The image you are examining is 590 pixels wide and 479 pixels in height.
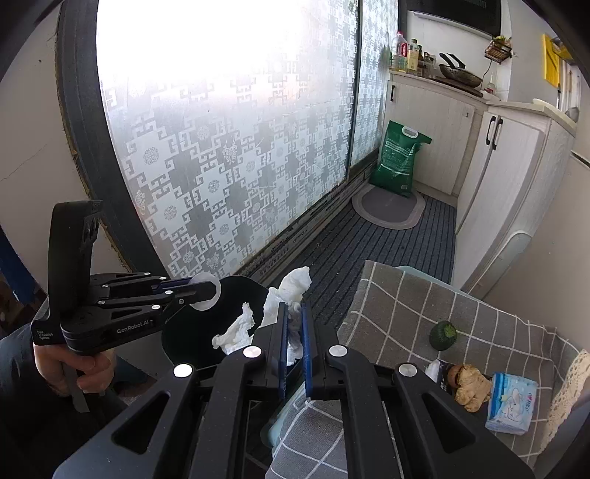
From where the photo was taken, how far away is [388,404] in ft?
0.199

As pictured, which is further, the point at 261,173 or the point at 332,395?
the point at 261,173

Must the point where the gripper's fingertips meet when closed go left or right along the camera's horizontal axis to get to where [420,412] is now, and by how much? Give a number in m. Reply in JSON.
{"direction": "right", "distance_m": 0.035}

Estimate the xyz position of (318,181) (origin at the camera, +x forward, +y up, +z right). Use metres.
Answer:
(0.823, 0.255, 0.090)

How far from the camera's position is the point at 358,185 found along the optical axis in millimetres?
1183

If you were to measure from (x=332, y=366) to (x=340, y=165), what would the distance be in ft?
3.182

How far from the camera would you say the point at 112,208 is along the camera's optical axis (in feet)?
0.823

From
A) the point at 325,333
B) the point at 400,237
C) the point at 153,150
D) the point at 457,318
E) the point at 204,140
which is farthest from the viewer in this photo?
the point at 400,237

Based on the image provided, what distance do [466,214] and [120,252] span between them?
45.65 inches

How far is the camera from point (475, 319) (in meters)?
0.170

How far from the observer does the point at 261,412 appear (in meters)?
0.451

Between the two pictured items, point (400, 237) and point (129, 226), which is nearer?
point (129, 226)

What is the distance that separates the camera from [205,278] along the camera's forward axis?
0.207 meters

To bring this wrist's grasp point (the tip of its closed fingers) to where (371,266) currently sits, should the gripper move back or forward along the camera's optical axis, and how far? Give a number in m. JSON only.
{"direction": "forward", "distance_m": 0.085}

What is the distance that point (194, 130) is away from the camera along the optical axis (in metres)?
0.333

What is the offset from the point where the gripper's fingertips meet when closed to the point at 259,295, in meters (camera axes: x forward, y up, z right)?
(0.306, -0.055, -0.070)

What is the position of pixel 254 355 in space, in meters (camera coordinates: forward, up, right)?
(0.075, -0.039, -0.015)

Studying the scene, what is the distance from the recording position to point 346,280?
0.782 m

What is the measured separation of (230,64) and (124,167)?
27.0 centimetres

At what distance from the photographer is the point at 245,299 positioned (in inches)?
18.37

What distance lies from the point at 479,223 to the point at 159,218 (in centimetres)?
90.2

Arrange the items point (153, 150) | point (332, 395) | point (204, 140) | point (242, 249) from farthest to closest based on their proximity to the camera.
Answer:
point (242, 249) > point (204, 140) > point (153, 150) > point (332, 395)

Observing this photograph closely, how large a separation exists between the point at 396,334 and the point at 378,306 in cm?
3.1

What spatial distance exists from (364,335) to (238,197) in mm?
438

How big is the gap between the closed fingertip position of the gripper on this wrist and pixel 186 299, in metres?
0.107

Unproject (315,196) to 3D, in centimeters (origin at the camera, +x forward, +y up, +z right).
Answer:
(86.0, 20.3, 8.1)

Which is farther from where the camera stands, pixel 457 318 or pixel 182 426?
pixel 457 318
